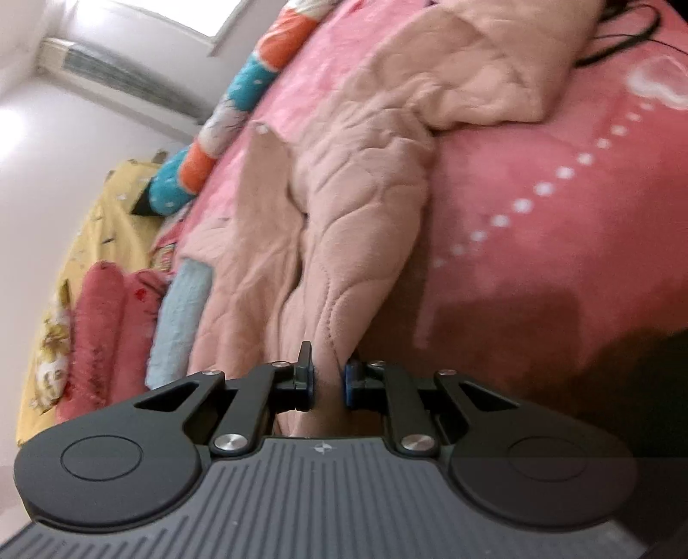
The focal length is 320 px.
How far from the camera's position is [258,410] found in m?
0.07

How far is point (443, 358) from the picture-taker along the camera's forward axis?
0.586ft

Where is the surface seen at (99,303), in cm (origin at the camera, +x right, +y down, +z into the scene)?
(-68.9, 5.4, 73.5)

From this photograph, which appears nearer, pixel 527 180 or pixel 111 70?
pixel 527 180

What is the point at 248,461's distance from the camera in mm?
54

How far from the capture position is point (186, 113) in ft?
6.69

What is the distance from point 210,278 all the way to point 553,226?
591 mm

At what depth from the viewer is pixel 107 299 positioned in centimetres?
75.3

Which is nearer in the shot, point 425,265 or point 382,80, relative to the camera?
point 425,265

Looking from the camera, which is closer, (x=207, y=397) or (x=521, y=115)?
(x=207, y=397)

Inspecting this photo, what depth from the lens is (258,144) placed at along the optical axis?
37.0cm

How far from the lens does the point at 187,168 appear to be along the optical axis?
4.045 ft

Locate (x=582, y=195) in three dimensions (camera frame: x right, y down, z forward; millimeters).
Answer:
(136, -50, 135)

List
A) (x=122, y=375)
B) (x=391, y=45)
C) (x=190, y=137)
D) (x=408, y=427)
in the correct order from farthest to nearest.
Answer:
(x=190, y=137), (x=122, y=375), (x=391, y=45), (x=408, y=427)

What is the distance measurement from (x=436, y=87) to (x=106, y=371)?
97.4 centimetres

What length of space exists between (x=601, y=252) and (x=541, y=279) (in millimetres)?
38

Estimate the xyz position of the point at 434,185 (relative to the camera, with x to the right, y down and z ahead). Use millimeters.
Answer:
(73, -75, 227)

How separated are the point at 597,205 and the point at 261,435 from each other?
185 mm

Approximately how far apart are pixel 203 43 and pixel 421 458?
8.763ft

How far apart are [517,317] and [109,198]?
1.94 meters

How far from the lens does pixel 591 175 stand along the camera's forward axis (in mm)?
132

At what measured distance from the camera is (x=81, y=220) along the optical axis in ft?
4.50

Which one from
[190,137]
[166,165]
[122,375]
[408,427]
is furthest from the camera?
[190,137]
